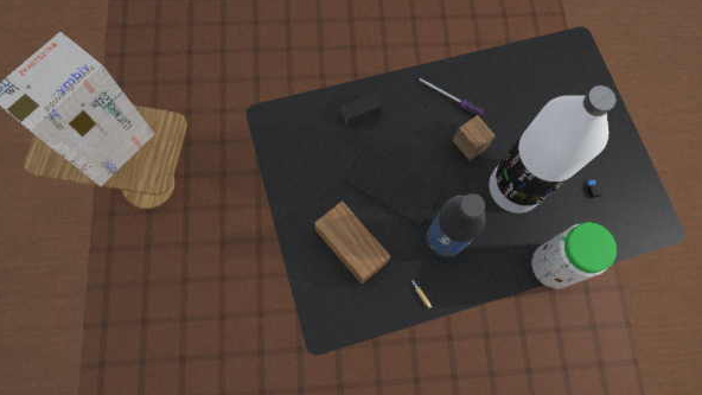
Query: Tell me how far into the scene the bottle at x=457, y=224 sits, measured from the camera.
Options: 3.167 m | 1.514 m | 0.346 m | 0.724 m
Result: 0.724 m
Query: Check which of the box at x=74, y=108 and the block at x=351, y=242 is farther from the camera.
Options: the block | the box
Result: the block
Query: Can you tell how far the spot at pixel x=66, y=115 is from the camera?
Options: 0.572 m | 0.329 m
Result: 0.572 m
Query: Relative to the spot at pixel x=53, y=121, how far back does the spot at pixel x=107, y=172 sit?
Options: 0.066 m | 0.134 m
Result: 0.134 m
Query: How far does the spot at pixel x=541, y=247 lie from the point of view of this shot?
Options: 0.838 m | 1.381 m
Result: 0.838 m
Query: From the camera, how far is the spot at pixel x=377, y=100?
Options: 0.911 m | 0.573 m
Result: 0.911 m
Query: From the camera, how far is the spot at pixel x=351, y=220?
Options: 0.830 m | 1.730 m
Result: 0.830 m
